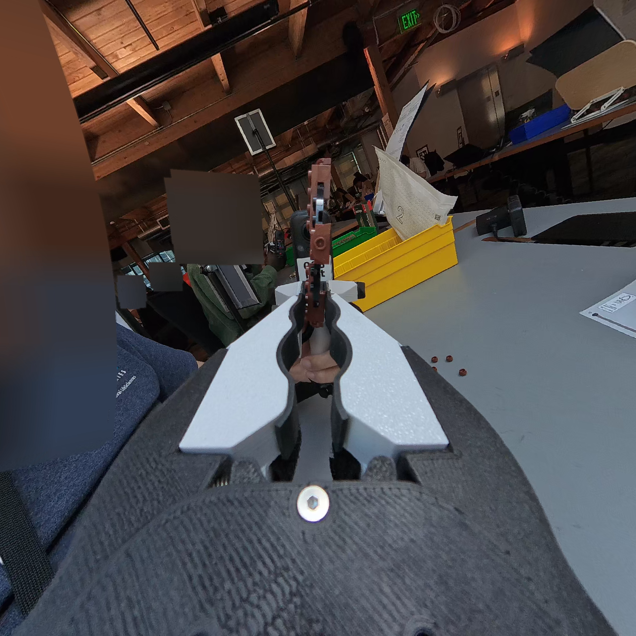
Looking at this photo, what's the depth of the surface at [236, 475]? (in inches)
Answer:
2.3 inches.
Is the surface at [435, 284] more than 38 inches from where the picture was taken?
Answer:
No.
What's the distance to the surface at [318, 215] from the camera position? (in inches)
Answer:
5.0 inches.
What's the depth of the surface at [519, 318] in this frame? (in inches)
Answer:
13.4 inches.
